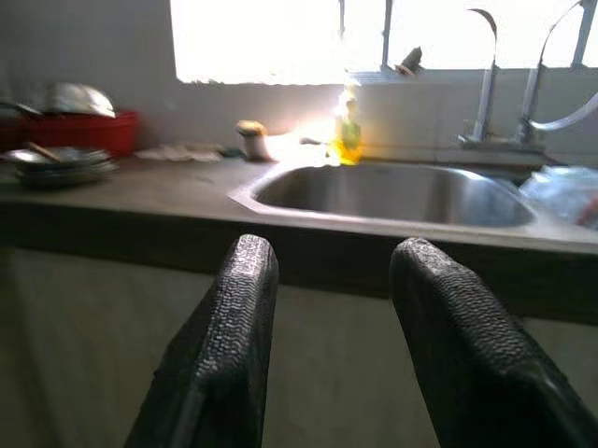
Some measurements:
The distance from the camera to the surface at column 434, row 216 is 34in.
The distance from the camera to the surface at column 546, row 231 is 18in.
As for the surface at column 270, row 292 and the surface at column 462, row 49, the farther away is the surface at column 462, row 49.
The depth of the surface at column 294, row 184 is 34in.
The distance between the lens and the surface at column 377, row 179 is 36in.
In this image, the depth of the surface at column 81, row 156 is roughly 31in.
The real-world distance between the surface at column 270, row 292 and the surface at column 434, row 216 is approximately 33in.
